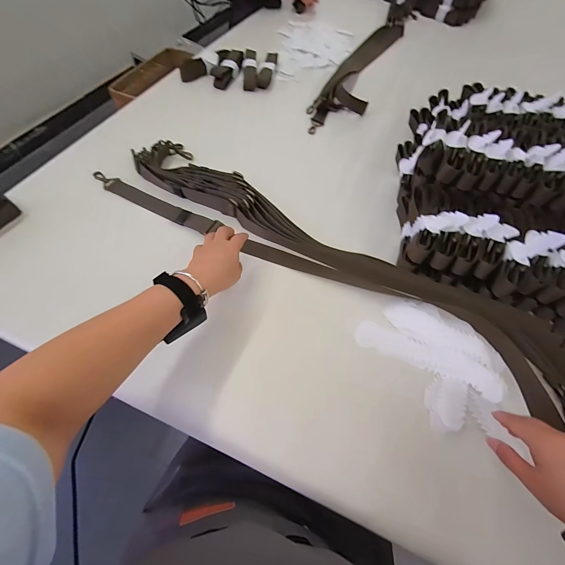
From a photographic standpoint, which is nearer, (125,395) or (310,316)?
(125,395)

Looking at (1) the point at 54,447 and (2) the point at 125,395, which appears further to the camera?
(2) the point at 125,395

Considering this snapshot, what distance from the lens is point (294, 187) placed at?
0.64 m

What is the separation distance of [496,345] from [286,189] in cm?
49.5

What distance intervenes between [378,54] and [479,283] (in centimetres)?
98.0

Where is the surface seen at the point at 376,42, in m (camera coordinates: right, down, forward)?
(0.350, -0.893, 1.074)

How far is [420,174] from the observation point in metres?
0.62

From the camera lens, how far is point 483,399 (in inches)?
17.38

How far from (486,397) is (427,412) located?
0.09 meters

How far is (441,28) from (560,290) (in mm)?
1358

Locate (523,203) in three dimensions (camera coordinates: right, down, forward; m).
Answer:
(0.486, -0.160, 0.584)

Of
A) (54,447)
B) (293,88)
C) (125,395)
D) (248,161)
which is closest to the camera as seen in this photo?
(54,447)

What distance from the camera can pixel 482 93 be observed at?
27.34 inches

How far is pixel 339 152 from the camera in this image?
0.73 meters

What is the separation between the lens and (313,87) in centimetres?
92.0

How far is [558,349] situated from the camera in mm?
484

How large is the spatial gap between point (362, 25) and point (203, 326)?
1.38m

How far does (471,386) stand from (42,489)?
0.52m

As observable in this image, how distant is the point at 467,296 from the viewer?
1.764ft

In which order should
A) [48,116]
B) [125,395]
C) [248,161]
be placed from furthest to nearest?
1. [48,116]
2. [248,161]
3. [125,395]

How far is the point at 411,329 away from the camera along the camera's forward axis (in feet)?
1.65

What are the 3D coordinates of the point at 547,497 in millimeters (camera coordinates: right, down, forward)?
(268, 218, 293)

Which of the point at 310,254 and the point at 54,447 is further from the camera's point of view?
the point at 310,254
